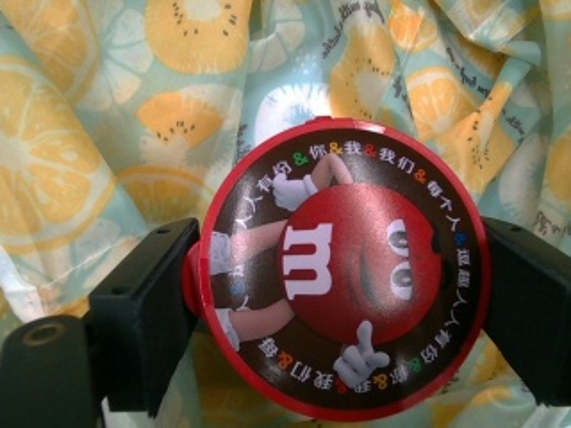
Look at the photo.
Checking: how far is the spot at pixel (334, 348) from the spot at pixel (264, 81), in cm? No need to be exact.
Roughly 11 cm.

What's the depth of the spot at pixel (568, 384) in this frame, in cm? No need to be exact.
Depth: 7 cm.

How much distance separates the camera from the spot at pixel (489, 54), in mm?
Maybe 166 mm.

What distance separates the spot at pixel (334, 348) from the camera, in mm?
Around 79 mm.

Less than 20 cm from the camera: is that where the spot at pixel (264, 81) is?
yes

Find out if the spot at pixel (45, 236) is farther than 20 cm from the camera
no

